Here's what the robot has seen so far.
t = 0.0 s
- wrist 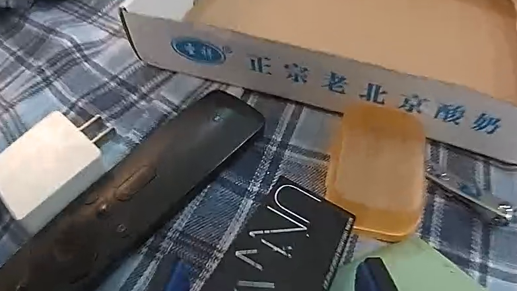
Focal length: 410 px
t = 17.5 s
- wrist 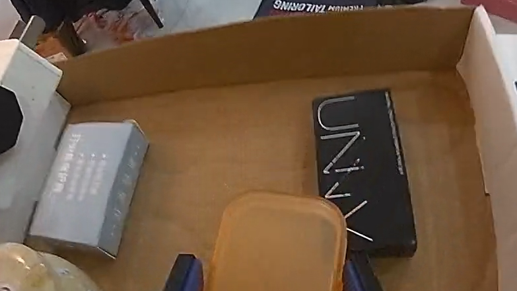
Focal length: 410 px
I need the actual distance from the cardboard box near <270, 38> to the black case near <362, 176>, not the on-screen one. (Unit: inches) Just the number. 3.0
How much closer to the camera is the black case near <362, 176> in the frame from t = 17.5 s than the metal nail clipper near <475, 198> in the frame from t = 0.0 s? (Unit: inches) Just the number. 0.9
